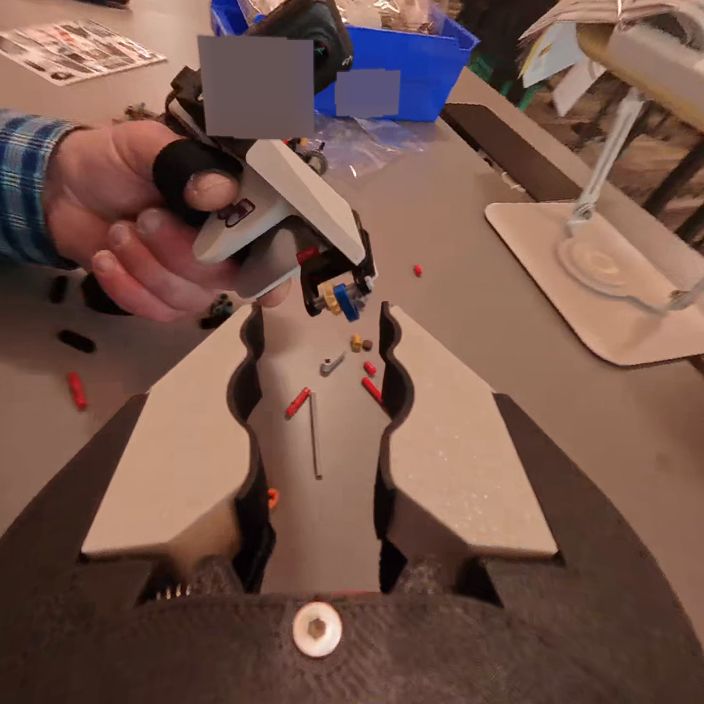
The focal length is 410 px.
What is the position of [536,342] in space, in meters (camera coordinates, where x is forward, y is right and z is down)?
(0.360, 0.152, -0.007)

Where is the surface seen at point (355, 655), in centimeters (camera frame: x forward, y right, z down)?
(4.8, 0.0, 3.5)

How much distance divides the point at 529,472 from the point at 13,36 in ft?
2.385

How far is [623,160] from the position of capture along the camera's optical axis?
2812mm

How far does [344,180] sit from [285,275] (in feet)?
0.985

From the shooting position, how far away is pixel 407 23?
1.620 feet

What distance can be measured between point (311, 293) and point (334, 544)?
14.4cm

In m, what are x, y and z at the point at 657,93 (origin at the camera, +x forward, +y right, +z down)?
(0.328, 0.229, -0.196)

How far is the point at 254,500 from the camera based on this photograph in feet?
0.232

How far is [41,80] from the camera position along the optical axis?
424 mm

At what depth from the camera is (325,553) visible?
21.7cm

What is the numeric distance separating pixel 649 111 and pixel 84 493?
71.03 inches

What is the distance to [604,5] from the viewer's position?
350 millimetres

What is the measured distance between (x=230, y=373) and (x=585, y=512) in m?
0.075

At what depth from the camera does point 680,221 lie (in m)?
2.359

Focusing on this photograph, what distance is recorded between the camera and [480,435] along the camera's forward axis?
0.085 meters

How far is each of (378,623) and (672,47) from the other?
0.423 meters

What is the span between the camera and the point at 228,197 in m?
0.167
